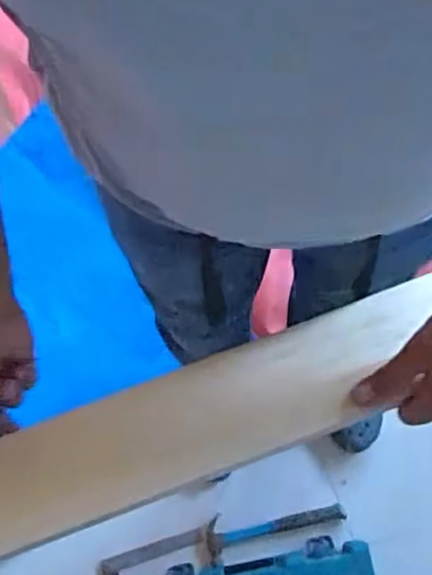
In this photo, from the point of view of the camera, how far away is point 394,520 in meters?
1.195

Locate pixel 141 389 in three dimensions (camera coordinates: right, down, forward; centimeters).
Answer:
(-6.5, 9.1, 58.0)

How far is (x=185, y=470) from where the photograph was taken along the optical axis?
0.531 meters

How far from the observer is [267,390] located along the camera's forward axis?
0.561m

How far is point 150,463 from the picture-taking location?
54.2 cm

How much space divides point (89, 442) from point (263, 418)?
0.508ft

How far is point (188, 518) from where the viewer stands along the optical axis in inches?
49.52

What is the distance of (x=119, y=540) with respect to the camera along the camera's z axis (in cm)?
125.5

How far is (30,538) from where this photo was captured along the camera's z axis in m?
0.531

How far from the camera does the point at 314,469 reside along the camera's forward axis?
1275 mm

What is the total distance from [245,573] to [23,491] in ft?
2.373

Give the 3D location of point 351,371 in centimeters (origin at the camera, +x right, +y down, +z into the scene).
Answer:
(11.5, 7.3, 55.9)

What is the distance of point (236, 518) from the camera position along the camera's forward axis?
1239mm

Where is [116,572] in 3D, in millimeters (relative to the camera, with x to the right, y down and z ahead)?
(-192, 551, 1216)
